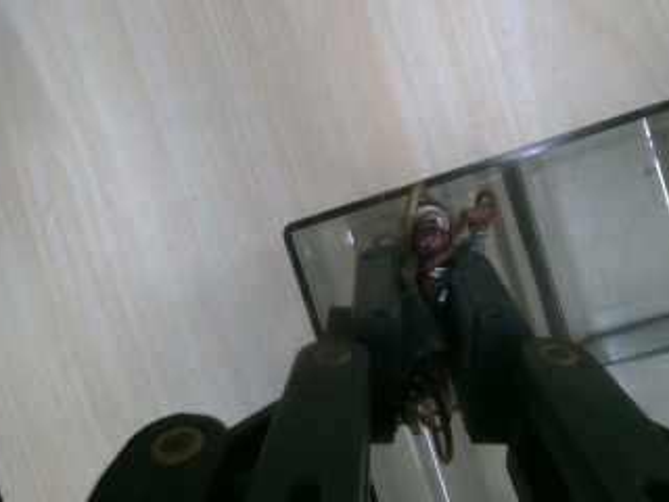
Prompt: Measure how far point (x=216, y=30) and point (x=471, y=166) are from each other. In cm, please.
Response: It's about 9.8 cm.

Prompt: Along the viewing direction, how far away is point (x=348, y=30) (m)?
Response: Its depth is about 0.150 m.

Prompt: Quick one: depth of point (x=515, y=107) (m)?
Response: It's about 0.143 m away.

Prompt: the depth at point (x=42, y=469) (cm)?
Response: 18.5 cm from the camera.

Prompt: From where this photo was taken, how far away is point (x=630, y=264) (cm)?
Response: 14.1 cm or so.

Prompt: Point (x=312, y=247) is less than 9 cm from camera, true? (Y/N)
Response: N

